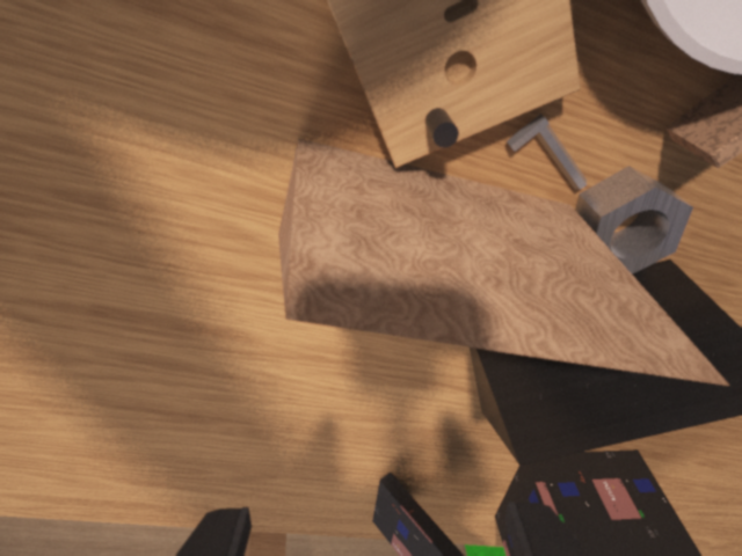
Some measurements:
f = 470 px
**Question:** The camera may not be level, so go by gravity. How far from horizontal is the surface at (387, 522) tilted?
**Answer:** 56 deg.

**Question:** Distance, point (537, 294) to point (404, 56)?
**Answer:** 0.086 m.

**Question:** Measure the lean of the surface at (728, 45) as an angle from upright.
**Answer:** 25 deg.

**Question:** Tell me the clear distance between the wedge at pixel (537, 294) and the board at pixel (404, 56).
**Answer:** 0.003 m.

